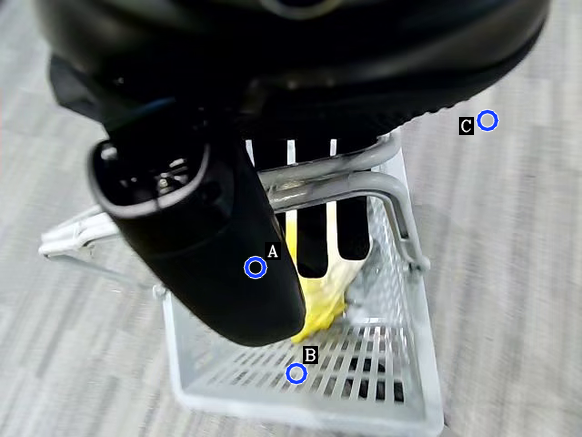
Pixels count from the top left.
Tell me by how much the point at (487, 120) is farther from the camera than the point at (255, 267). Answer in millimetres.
561 millimeters
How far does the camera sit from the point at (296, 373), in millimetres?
307 millimeters
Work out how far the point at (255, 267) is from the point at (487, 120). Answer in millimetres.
766 millimeters
